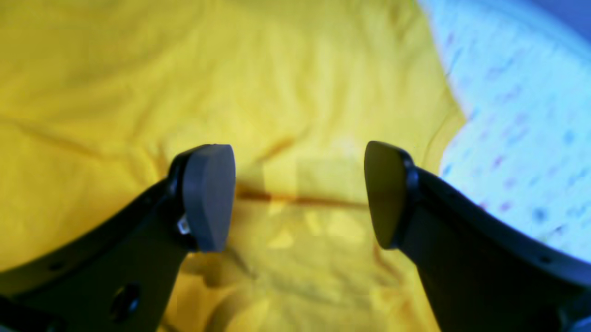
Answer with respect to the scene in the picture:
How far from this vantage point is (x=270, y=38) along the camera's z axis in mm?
263

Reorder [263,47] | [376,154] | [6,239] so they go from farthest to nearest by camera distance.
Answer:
1. [263,47]
2. [6,239]
3. [376,154]

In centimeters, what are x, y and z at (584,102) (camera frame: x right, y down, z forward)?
(31.3, -6.9, 26.8)

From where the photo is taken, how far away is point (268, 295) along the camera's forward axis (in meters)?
0.175

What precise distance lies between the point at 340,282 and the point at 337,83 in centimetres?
18.1

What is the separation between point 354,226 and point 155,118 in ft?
0.618

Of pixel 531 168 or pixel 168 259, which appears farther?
pixel 531 168

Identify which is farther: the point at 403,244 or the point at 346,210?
the point at 346,210

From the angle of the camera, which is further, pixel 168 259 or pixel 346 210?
pixel 346 210

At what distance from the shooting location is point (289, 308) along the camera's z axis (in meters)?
0.174

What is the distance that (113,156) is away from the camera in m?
0.201

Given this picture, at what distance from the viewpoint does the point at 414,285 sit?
185 mm

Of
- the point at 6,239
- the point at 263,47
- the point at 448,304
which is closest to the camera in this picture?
the point at 448,304

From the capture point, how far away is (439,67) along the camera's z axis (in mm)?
267

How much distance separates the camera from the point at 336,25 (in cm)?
28.0

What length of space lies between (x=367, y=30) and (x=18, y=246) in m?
0.357

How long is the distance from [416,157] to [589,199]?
16.6 centimetres

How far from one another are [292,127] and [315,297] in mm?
137

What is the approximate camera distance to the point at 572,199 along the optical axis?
0.740ft

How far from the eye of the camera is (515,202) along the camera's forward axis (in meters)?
0.219

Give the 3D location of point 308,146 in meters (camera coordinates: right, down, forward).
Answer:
(0.011, -0.017, 0.222)

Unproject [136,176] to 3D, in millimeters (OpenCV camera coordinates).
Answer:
(-125, 8, 197)

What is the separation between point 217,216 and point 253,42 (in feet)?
0.730
